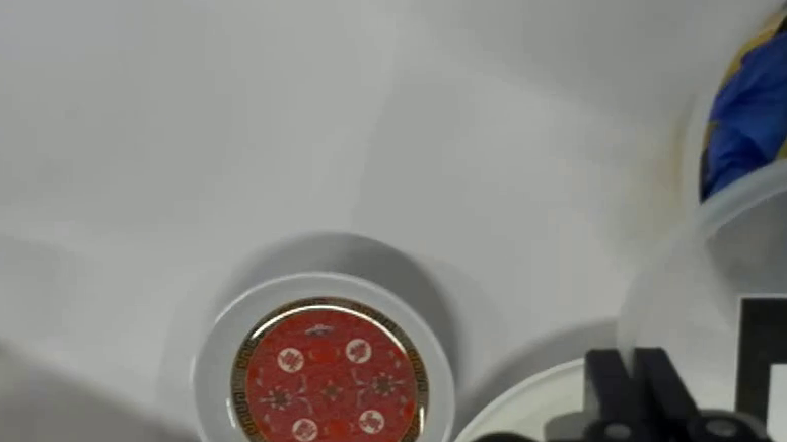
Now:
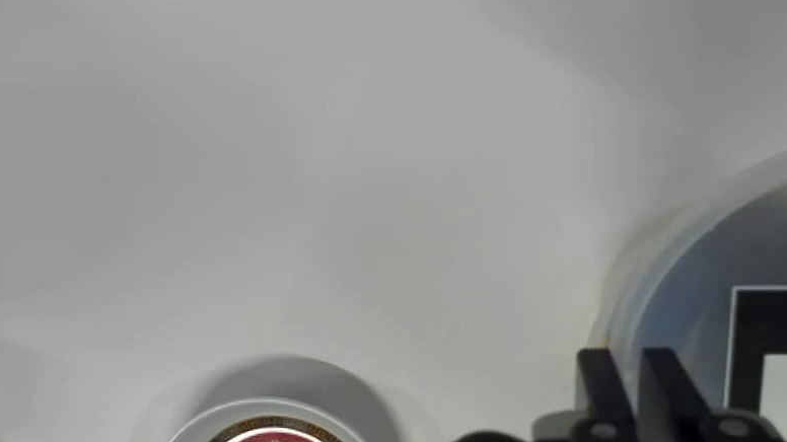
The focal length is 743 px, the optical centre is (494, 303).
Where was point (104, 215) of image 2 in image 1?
[123, 92]
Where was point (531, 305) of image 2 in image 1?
[581, 157]
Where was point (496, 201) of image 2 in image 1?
[537, 44]
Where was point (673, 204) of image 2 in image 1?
[724, 33]
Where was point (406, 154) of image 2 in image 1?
[438, 0]
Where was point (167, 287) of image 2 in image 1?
[195, 167]
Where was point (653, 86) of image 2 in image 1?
out of view
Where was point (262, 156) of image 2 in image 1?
[286, 14]
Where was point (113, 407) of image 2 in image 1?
[145, 304]
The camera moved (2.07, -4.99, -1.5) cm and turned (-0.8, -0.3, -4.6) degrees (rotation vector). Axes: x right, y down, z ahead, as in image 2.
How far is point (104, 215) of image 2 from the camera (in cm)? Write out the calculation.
Same point in image 1: (123, 92)
Lens distortion: small
With the camera's turn undone = (123, 92) rotated by (0.8, 0.3, 4.6) degrees = (145, 52)
Shift in y = 52 - 215 = -163 px
Pixels from centre = 52 - 303 = -251 px
Depth = (focal length * move down - pixels from centre * move ahead) / shift = (743 * (-4.99) - (-251) * (-1.5)) / (-163) = (-3707.57 - 376.5) / (-163) = -4084.07 / (-163) = 25.1 cm
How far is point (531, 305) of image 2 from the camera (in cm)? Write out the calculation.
Same point in image 1: (581, 157)
Lens distortion: small
With the camera's turn undone = (581, 157) rotated by (0.8, 0.3, 4.6) degrees = (597, 154)
Shift in y = 154 - 305 = -151 px
Pixels from centre = 154 - 303 = -149 px
Depth = (focal length * move down - pixels from centre * move ahead) / shift = (743 * (-4.99) - (-149) * (-1.5)) / (-151) = (-3707.57 - 223.5) / (-151) = -3931.07 / (-151) = 26.0 cm
